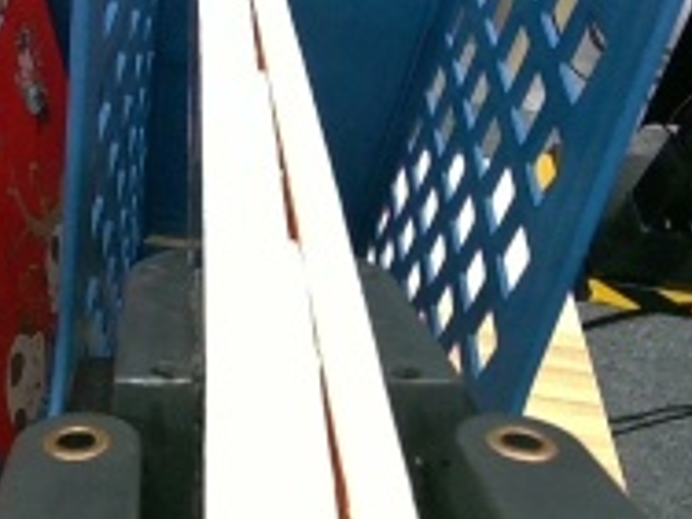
The distance from the camera to pixel <509, 443> is 7.7 centimeters.
The range from the camera to pixel <104, 90> is 13.4 centimeters.
The camera is separated from pixel <421, 145> by 24.1 centimeters.
The depth of pixel <686, 178> is 127.7 centimeters.
Of pixel <414, 406> and pixel <1, 104>, the one sitting further away is pixel <1, 104>.
From the viewpoint of this photo, pixel <458, 123> is 21.1 centimeters away.
Measured point to point, pixel <509, 443> and pixel <686, 178> are 129.4 centimeters apart.
